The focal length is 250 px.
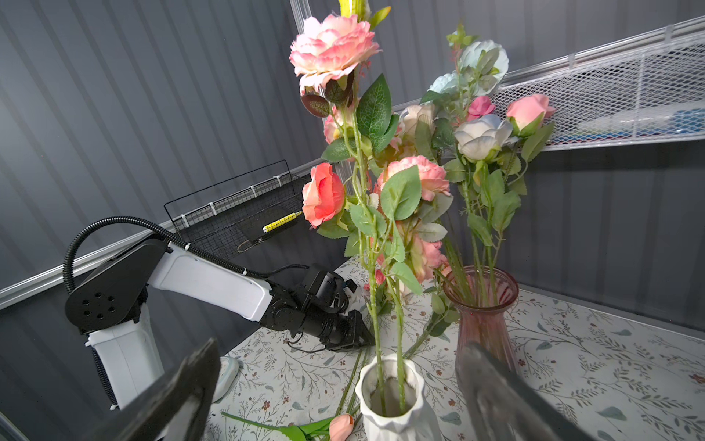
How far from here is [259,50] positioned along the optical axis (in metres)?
0.758

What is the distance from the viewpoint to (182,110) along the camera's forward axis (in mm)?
651

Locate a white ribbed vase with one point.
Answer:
[397,412]

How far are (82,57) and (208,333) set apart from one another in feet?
2.310

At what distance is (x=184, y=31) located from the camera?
0.640 meters

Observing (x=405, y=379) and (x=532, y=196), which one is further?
(x=532, y=196)

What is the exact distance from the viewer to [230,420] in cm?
53.1

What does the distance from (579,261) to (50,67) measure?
3.869 ft

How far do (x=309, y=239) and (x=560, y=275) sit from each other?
72.4 centimetres

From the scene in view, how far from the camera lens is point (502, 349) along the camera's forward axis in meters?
0.367

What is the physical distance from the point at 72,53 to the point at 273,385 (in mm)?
810

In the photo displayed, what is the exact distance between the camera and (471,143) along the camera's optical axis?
0.339 meters

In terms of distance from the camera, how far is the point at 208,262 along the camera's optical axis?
0.383 metres

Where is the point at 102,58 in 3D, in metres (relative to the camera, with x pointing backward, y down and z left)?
(-0.553, -0.328, 0.531)

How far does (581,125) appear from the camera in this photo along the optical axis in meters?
0.396

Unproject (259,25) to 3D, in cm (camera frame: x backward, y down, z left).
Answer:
(-75.2, -54.1, 24.4)

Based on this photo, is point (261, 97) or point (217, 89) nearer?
point (217, 89)
